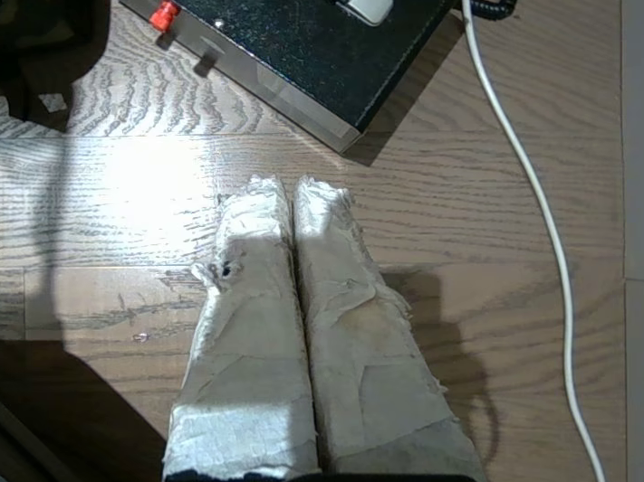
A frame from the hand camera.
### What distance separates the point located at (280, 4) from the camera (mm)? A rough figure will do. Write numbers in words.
four hundred twenty-six millimetres

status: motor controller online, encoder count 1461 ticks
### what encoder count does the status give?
1461 ticks

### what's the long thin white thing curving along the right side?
it's a white cable.

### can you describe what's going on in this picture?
the camera looks down at a wood-grain floor or tabletop, with two worn, whitish wrapped gripper fingers reaching in from the bottom. a dark box sits near the top and a white cable curves down the right side. there's a bright glare on the left and dark shadows around it.

